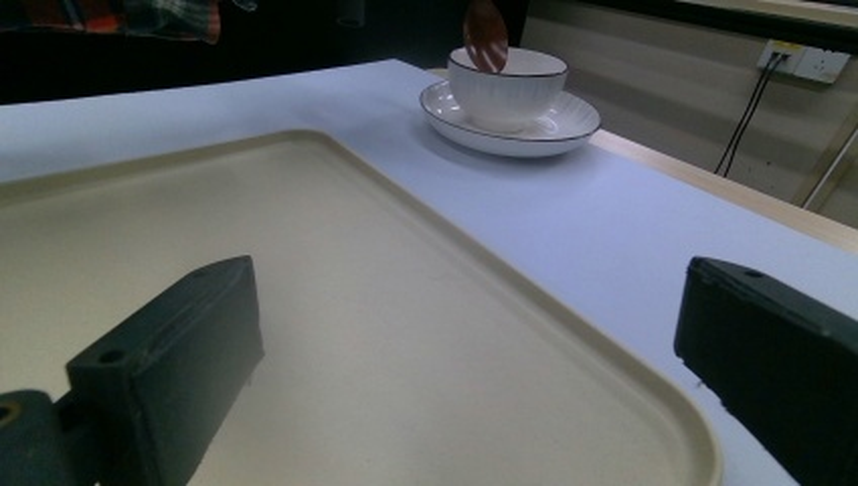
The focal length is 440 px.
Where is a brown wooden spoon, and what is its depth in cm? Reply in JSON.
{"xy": [486, 41], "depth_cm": 39.7}
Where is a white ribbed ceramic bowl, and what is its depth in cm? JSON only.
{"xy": [504, 96], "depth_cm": 38.7}
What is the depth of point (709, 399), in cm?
20.7
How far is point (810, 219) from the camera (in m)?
0.397
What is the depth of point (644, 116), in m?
1.394
